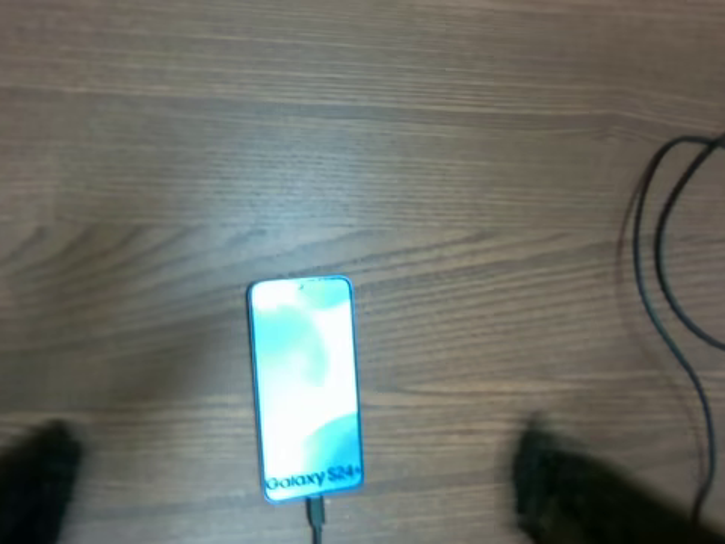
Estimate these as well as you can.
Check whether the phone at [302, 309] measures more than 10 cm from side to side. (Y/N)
N
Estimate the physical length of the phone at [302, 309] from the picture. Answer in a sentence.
My estimate is 15.7 cm.
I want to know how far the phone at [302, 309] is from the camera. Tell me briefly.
Looks like 35.1 cm.
